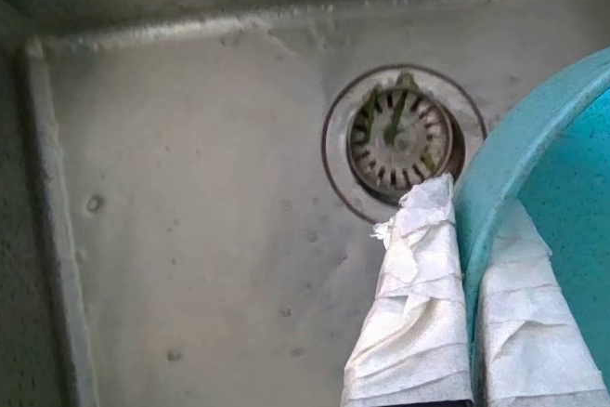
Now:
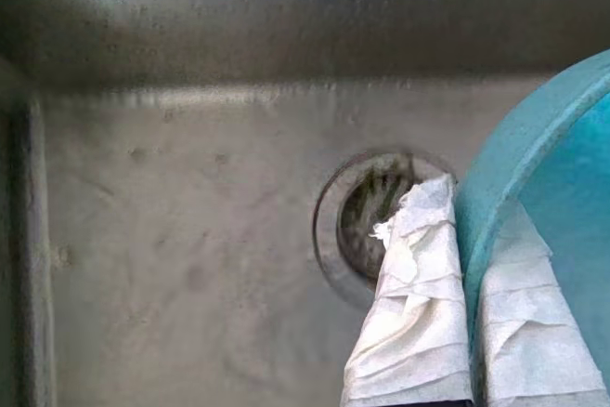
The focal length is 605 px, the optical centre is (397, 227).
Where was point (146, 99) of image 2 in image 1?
[146, 32]
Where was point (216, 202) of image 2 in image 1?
[225, 132]
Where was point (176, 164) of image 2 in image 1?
[182, 96]
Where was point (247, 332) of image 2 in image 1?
[266, 257]
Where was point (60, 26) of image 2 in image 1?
out of view
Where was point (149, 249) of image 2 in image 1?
[162, 183]
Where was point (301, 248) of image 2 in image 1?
[315, 177]
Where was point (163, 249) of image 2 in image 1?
[177, 182]
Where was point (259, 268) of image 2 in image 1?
[273, 194]
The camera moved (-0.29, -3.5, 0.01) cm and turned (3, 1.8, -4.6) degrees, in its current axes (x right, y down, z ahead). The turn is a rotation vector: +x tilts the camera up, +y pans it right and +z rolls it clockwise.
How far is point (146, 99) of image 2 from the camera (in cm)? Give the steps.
Same point in image 1: (146, 32)
Lens distortion: small
Corrected for the turn = (146, 32) rotated by (-3, -1.8, 4.6) degrees = (143, 44)
Shift in y = 44 - 99 = -55 px
Pixels from centre = 44 - 227 = -183 px
Depth = (focal length * move down - pixels from centre * move ahead) / shift = (605 * (-3.5) - (-183) * 0.01) / (-55) = (-2117.5 - (-1.83)) / (-55) = -2115.67 / (-55) = 38.5 cm
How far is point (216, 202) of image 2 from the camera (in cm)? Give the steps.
Same point in image 1: (225, 132)
Lens distortion: small
Corrected for the turn = (225, 132) rotated by (-3, -1.8, 4.6) degrees = (213, 149)
Shift in y = 149 - 202 = -53 px
Pixels from centre = 149 - 227 = -78 px
Depth = (focal length * move down - pixels from centre * move ahead) / shift = (605 * (-3.5) - (-78) * 0.01) / (-53) = (-2117.5 - (-0.78)) / (-53) = -2116.72 / (-53) = 39.9 cm
